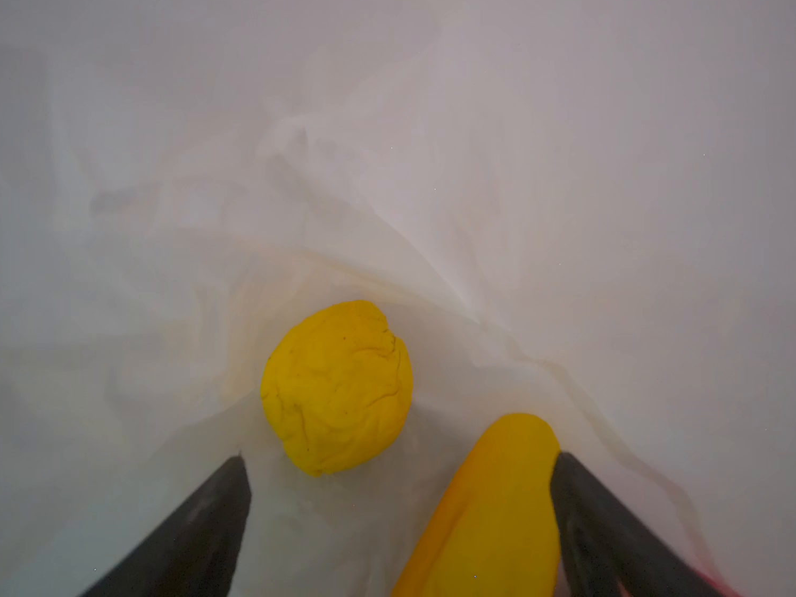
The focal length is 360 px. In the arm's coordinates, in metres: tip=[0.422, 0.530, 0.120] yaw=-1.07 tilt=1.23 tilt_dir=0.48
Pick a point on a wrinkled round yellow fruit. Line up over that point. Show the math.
Wrinkled round yellow fruit: pixel (336, 391)
Going straight down, the gripper lands at: (377, 547)
Error right in the picture ≈ -0.022 m
Error up in the picture ≈ 0.042 m
Picture right, in the arm's axes = (cos(yaw), sin(yaw)) = (cos(-1.07), sin(-1.07)) = (0.480, -0.877)
Picture up, in the arm's axes = (-sin(yaw), cos(yaw)) = (0.877, 0.480)
Move = error right * picture right + error up * picture up = -0.022 * (0.480, -0.877) + 0.042 * (0.877, 0.480) = (0.026, 0.039) m
New position = tip + move = (0.422, 0.530) + (0.026, 0.039) = (0.448, 0.569) m
Distance to move = sqrt(0.026^2 + 0.039^2) = 0.047 m
Lined up already (within 0.02 m)? 0.047 >= 0.02, so no
